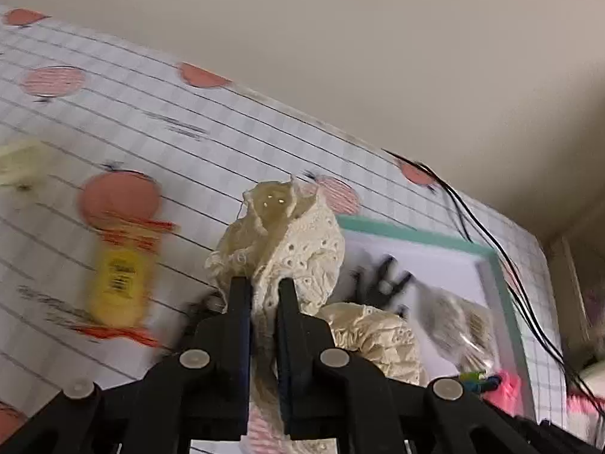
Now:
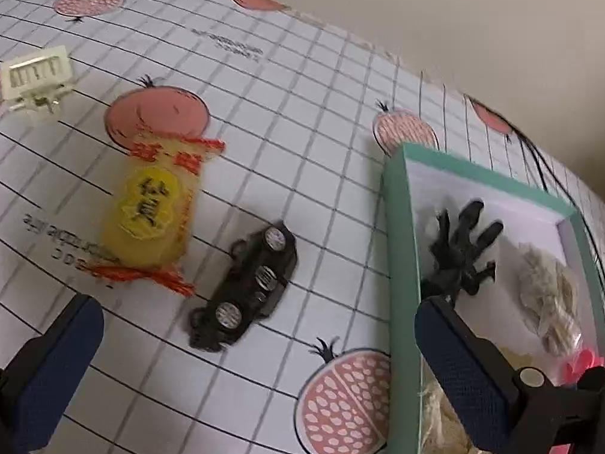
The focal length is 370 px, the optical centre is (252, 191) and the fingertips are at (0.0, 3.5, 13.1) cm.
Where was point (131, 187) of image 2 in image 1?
[104, 265]
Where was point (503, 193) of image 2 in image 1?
[420, 245]
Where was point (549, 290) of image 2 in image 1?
[455, 325]
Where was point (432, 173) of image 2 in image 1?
[351, 235]
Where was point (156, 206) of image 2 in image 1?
[125, 281]
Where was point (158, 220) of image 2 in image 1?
[128, 292]
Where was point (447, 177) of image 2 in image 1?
[366, 237]
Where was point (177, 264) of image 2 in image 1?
[145, 323]
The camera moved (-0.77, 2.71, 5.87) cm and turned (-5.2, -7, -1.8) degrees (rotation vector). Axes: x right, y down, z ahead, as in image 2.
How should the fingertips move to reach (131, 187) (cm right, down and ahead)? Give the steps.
In image 1: (104, 265)
Lens distortion: too large to triangulate
Depth by eye: about 17.9 cm
Right of the camera: about -6.1 cm
Down from the camera: about -0.2 cm
From the fingertips = (right, down, depth) - fingertips = (-6.1, -0.2, 17.9) - (0.0, 3.5, 13.1) = (-6.1, -3.7, 4.8) cm
Between the fingers? no
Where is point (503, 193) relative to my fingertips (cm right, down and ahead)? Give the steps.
In image 1: (420, 245)
Lens distortion: too large to triangulate
Depth by eye: about 25.7 cm
Right of the camera: about 21.0 cm
Down from the camera: about 0.2 cm
From the fingertips = (right, down, depth) - fingertips = (21.0, 0.2, 25.7) - (0.0, 3.5, 13.1) = (21.0, -3.3, 12.6) cm
Between the fingers? no
